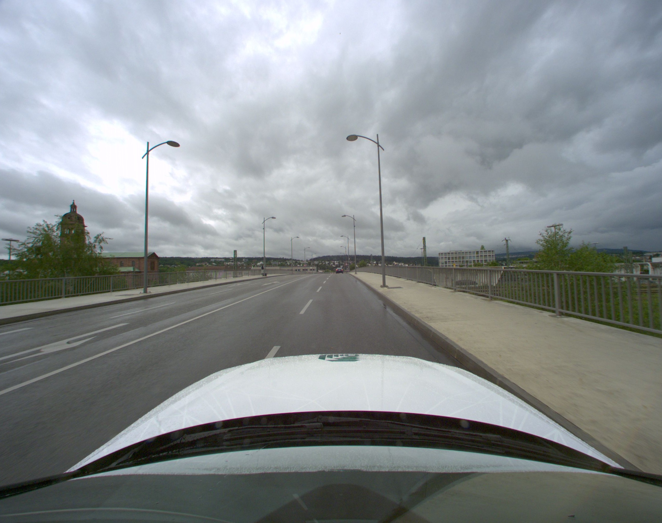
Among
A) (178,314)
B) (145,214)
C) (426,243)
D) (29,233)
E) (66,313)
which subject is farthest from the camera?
(426,243)

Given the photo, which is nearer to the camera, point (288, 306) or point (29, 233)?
point (288, 306)

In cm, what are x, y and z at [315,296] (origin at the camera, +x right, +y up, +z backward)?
(-78, -143, -975)

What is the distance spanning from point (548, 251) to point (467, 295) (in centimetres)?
796

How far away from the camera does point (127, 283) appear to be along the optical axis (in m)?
15.6

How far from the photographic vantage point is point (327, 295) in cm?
1049

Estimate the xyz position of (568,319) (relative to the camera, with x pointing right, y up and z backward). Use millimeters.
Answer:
(10274, -2570, -10940)

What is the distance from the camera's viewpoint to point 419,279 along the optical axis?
14.9m

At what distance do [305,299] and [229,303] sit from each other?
2559 mm

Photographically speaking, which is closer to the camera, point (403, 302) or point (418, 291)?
point (403, 302)

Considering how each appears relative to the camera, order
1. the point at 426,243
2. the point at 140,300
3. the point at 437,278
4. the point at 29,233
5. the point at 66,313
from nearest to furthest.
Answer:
the point at 66,313 → the point at 140,300 → the point at 437,278 → the point at 29,233 → the point at 426,243

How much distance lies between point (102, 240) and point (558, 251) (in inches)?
1230

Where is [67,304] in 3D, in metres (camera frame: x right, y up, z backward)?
(-10.09, -1.66, -9.33)

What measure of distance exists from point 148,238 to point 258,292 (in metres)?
7.66

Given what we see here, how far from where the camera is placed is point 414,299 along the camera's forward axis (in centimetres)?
737

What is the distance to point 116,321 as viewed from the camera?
5647 mm

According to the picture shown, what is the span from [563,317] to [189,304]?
1606 centimetres

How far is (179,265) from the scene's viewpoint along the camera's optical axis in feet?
115

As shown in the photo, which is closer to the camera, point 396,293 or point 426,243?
point 396,293

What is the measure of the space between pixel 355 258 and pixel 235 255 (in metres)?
26.6

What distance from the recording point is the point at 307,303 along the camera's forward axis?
804cm

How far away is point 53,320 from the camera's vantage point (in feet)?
19.8

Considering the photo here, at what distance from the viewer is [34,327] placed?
17.1 feet
